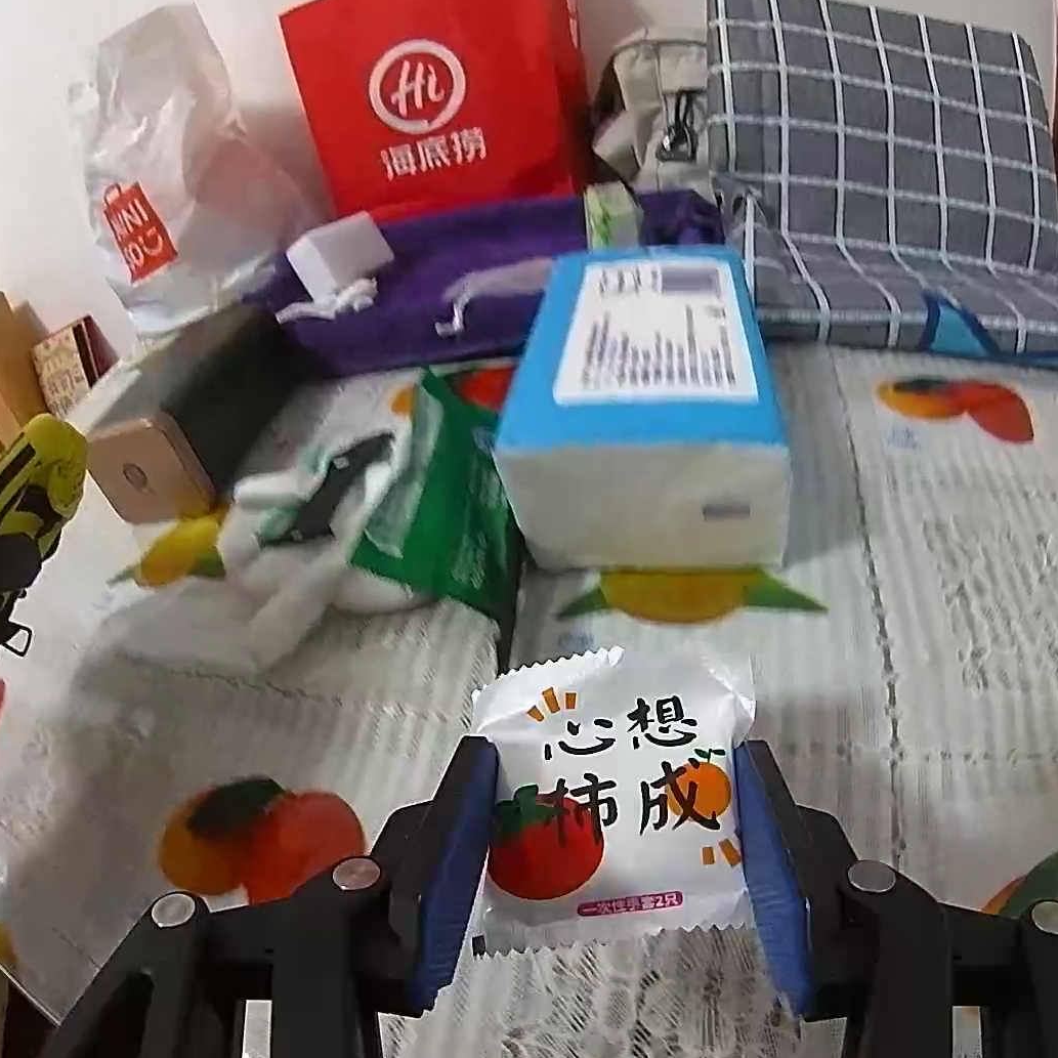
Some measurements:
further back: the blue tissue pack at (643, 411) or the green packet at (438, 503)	green packet
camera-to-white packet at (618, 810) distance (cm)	11.1
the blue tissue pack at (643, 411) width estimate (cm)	8.6
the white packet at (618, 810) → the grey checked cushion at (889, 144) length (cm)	45.3
